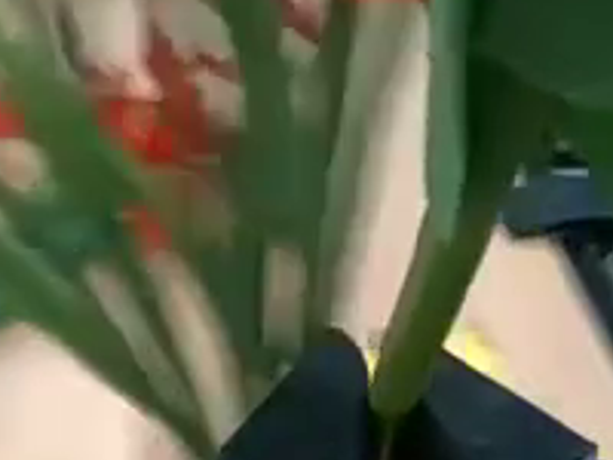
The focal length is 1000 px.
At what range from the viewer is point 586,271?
0.418 m

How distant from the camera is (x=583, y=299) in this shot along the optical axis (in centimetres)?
40.9

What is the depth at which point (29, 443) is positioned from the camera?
33.2 centimetres

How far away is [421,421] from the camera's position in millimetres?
87

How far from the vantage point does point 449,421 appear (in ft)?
0.272

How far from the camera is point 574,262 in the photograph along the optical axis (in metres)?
0.422
